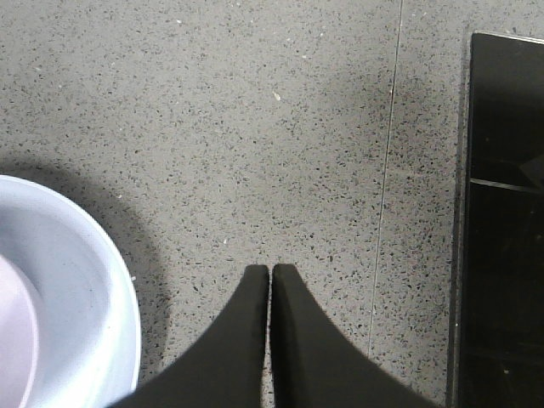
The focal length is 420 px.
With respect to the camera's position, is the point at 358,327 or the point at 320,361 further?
the point at 358,327

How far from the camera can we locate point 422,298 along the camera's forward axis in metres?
0.30

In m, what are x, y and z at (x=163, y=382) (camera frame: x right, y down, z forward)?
(-0.016, 0.029, 0.064)

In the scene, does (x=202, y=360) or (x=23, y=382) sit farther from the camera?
(x=23, y=382)

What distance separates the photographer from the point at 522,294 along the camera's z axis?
0.29 m

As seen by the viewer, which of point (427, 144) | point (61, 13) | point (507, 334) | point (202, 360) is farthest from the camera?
point (61, 13)

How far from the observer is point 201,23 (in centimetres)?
35.4

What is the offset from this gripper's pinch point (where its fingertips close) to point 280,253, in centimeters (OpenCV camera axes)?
(0.5, 1.5, 18.0)

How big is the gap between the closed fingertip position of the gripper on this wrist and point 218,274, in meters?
0.18

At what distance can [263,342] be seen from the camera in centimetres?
8.3

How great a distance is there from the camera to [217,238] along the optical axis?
30.1 centimetres

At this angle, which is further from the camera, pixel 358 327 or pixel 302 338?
pixel 358 327

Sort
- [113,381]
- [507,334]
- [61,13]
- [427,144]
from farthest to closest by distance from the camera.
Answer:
1. [61,13]
2. [427,144]
3. [507,334]
4. [113,381]

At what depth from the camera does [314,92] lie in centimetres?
34.0

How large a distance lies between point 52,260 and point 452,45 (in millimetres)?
353

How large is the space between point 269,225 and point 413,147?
5.07 inches

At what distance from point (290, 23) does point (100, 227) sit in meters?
0.23

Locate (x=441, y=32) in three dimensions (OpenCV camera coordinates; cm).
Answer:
(14.4, -13.5, 36.2)

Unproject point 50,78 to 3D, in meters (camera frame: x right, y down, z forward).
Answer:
(-0.175, -0.088, 0.334)

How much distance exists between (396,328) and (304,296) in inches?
8.62

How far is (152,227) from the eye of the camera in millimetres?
301

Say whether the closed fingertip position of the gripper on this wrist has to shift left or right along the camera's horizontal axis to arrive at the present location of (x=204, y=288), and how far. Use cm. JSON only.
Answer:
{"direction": "left", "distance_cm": 4.7}

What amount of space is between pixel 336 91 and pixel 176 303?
0.20m

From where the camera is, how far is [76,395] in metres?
0.26

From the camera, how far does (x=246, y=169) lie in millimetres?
318

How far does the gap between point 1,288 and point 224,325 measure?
25.6cm

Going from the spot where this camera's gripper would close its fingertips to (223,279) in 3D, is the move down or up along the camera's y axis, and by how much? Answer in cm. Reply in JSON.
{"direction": "down", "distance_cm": 3.2}
